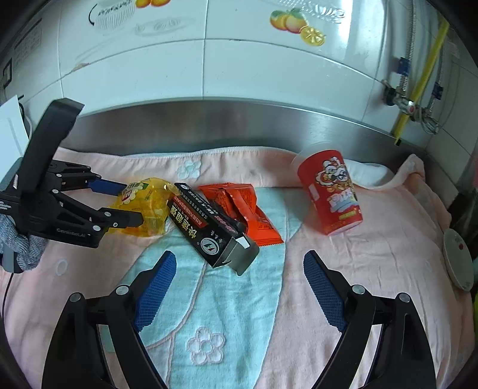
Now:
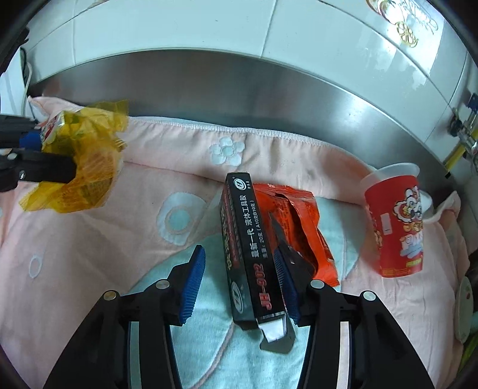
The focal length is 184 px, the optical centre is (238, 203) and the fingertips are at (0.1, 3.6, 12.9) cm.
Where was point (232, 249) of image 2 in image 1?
[194, 220]
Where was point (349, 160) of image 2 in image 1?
[284, 155]
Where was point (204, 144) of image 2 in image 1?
[174, 167]
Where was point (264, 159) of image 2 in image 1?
[215, 169]
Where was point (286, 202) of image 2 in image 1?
[224, 191]
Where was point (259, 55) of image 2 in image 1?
[201, 96]
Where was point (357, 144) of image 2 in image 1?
[295, 141]
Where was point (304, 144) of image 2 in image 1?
[244, 152]
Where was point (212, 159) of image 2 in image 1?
[179, 176]
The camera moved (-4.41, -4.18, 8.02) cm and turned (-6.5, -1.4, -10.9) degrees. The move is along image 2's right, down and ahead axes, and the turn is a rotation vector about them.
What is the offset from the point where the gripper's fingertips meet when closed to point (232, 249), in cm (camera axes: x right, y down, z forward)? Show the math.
Same point in image 1: (194, 220)
Lens distortion: small
Without the rotation = (194, 220) rotated by (6.5, 1.4, 10.9) degrees = (198, 191)
Disparity in y = 191 - 249 = -58 px
Pixels from centre = 191 - 203 = -12 px
Depth = (focal length · move down - pixels from centre · move ahead) / disparity = (184 · (-4.18) - (-12) · 8.02) / (-58) = (-769.12 - (-96.24)) / (-58) = -672.88 / (-58) = 11.6 cm
Right of the camera = (x - centre x) · depth / focal length = (232 - 238) · 11.6 / 184 = -0.4 cm
Down from the camera = (y - centre y) · depth / focal length = (249 - 203) · 11.6 / 184 = 2.9 cm
From the fingertips = (right, down, depth) - fingertips = (-0.4, 2.9, 11.6) - (0.1, 3.6, 12.9) = (-0.5, -0.7, -1.3) cm
Between the fingers? maybe
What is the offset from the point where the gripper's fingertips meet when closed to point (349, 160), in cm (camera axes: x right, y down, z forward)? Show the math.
Same point in image 1: (284, 155)
Lens distortion: too large to triangulate
Estimated depth ≈ 19.9 cm
Right of the camera ≈ 14.2 cm
Down from the camera ≈ -5.5 cm
From the fingertips = (right, down, depth) - fingertips = (14.2, -5.5, 19.9) - (0.1, 3.6, 12.9) = (14.1, -9.1, 7.0) cm
Between the fingers? no
